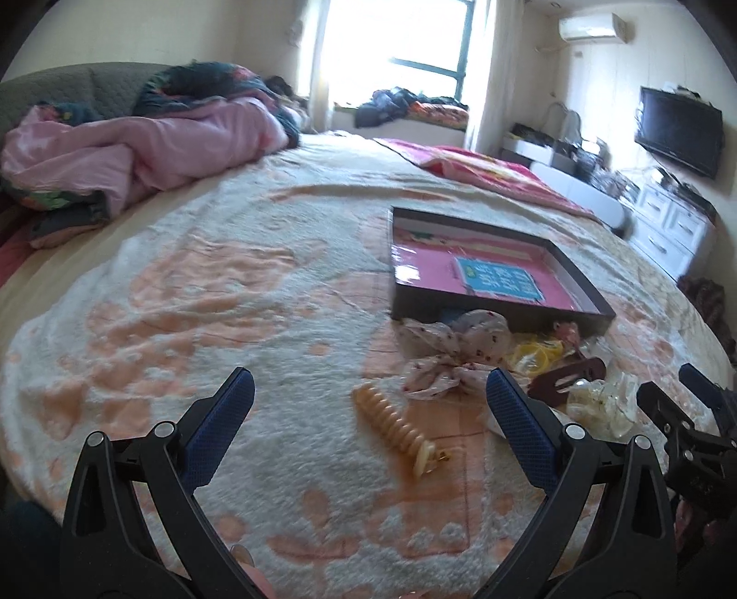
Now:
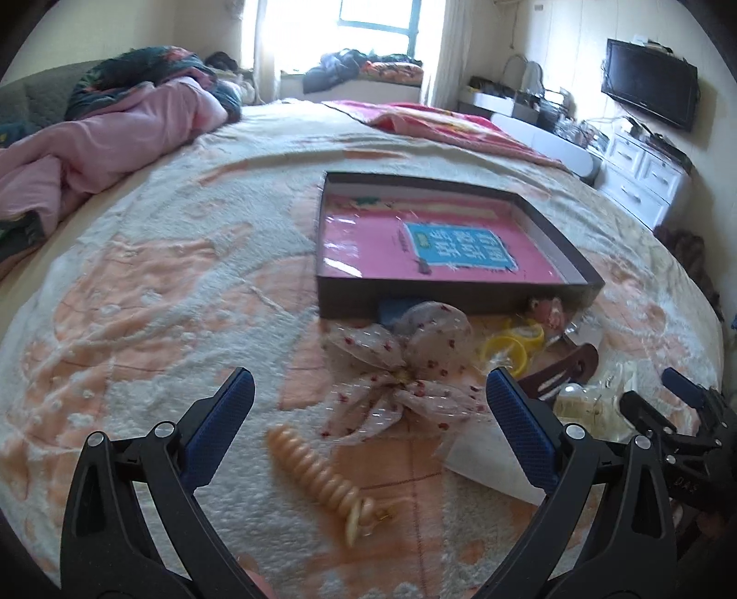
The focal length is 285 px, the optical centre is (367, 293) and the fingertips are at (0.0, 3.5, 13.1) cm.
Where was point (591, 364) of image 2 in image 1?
[599, 374]
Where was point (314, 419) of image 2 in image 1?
[390, 385]
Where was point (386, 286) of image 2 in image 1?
[445, 298]
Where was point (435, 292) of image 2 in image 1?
[482, 306]
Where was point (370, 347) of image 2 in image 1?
[437, 335]
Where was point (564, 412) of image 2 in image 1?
[578, 401]
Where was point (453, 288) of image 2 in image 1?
[495, 305]
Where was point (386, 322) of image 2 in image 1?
[446, 322]
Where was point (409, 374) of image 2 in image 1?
[462, 360]
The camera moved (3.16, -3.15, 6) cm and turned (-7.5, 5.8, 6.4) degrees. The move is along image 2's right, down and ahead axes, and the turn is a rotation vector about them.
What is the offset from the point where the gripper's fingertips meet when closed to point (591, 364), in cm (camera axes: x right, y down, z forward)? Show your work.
Same point in image 1: (599, 374)
Lens distortion: large, but it has little effect on this depth
Without the rotation = (599, 374) rotated by (7.5, -5.8, -6.4) degrees = (555, 309)
Disparity in y = 309 − 364 = -55 px
Pixels from centre = 309 − 293 = 16 px
Depth = (focal length × move down − pixels from centre × move ahead) / disparity = (285 × (-3.15) − 16 × 6) / (-55) = (-897.75 − 96) / (-55) = -993.75 / (-55) = 18.1 cm
Right of the camera ≈ 19.0 cm
Down from the camera ≈ 6.0 cm
From the fingertips = (right, down, depth) − fingertips = (19.0, 6.0, 18.1) − (0.0, 3.5, 13.1) = (19.0, 2.5, 5.0) cm
Would the fingertips close on that exact spot? no
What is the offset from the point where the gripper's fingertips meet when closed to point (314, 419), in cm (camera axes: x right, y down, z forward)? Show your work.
Same point in image 1: (390, 385)
Lens distortion: too large to triangulate
Depth ≈ 14.8 cm
Right of the camera ≈ -3.0 cm
Down from the camera ≈ 7.1 cm
From the fingertips = (right, down, depth) − fingertips = (-3.0, 7.1, 14.8) − (0.0, 3.5, 13.1) = (-3.0, 3.6, 1.7) cm
Would the fingertips close on that exact spot? no
